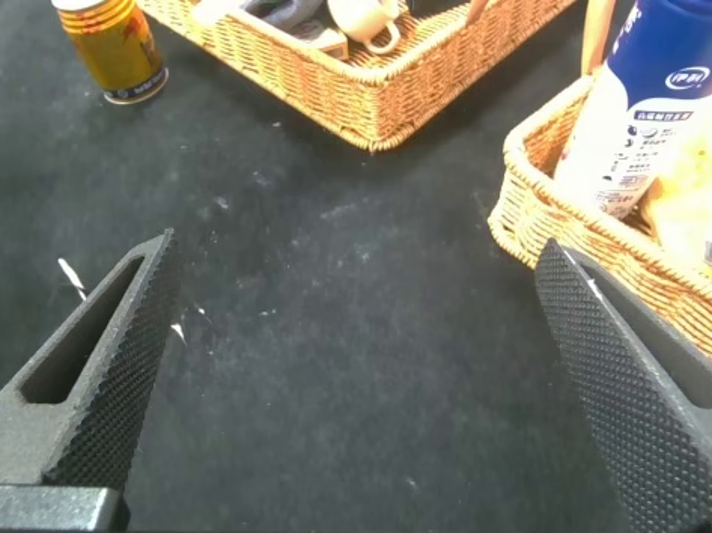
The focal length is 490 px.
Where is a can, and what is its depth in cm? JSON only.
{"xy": [684, 38], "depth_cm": 19.4}
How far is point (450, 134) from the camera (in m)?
0.376
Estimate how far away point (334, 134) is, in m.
0.395
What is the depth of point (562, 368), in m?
0.268
